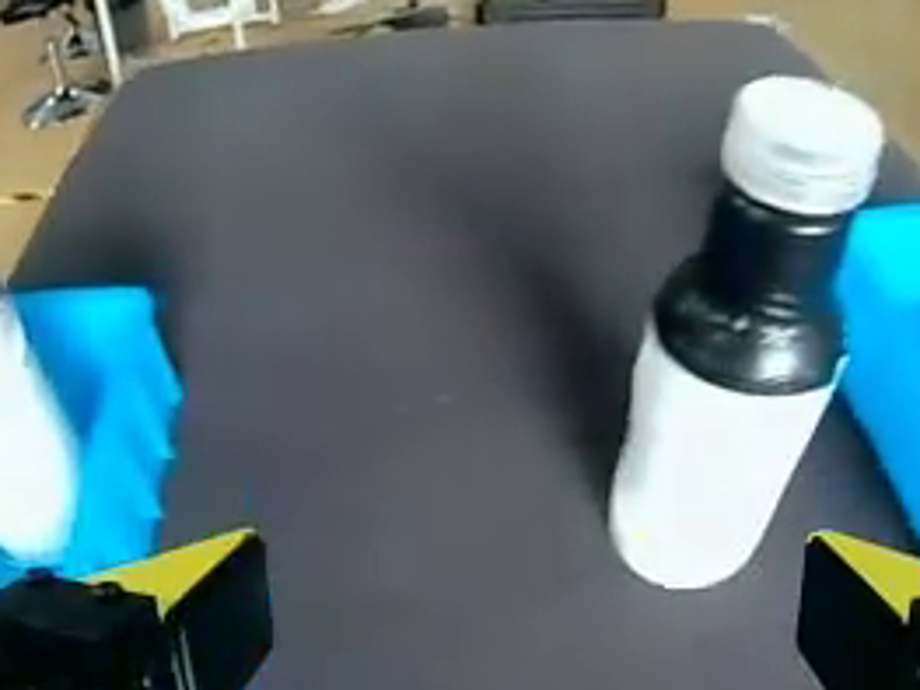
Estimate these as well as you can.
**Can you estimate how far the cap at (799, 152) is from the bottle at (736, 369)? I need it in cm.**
Approx. 6.6 cm

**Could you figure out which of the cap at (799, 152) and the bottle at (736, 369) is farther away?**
The bottle

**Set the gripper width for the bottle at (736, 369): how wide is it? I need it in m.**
Approx. 0.059 m

